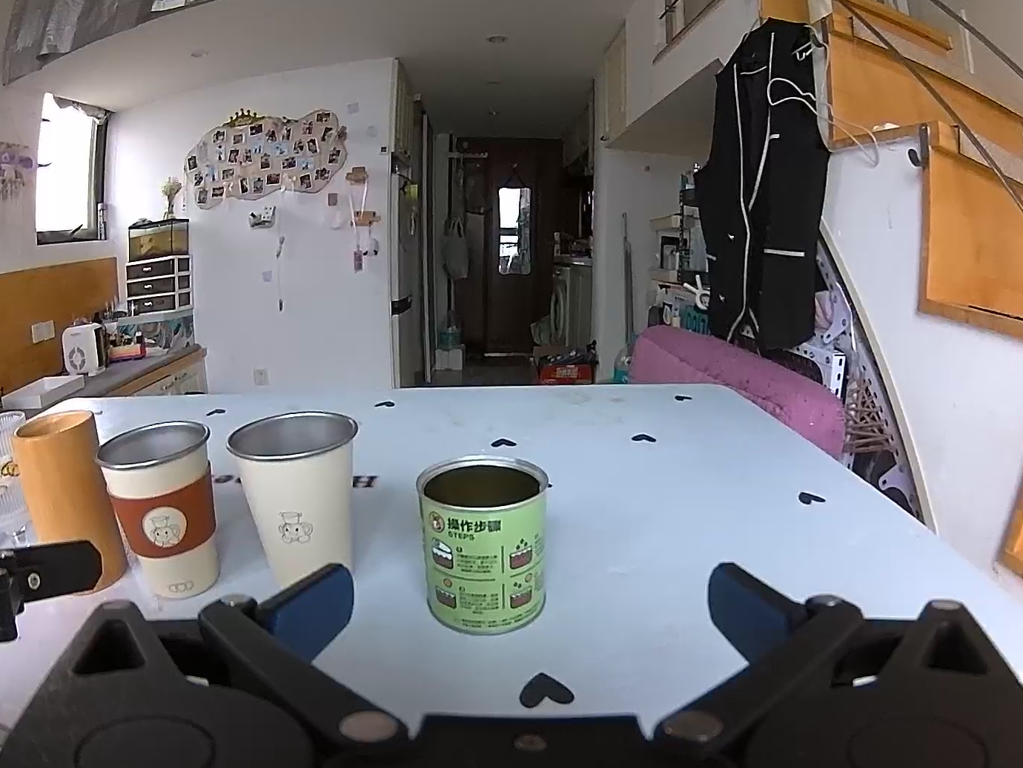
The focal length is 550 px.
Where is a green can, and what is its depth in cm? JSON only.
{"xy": [485, 544], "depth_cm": 28.5}
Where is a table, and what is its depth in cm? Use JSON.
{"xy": [672, 481], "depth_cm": 52.1}
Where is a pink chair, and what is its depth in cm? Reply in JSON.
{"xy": [739, 381], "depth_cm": 90.4}
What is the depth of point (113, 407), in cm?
74.3
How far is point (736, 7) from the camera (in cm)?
93.3
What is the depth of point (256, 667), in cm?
6.4
